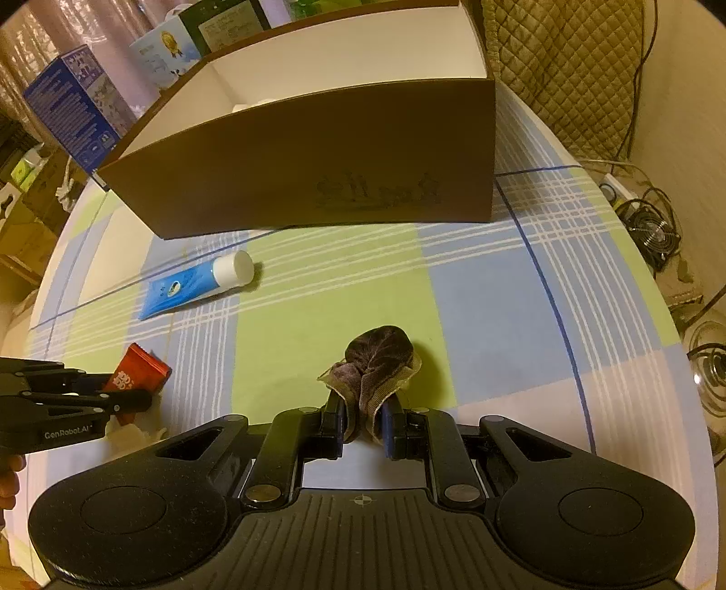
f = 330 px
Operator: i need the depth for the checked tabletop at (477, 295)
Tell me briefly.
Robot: Somewhere near 21.2 centimetres.
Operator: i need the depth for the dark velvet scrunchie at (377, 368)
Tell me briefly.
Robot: Somewhere near 13.8 centimetres.
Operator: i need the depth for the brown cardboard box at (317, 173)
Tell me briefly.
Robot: Somewhere near 21.9 centimetres.
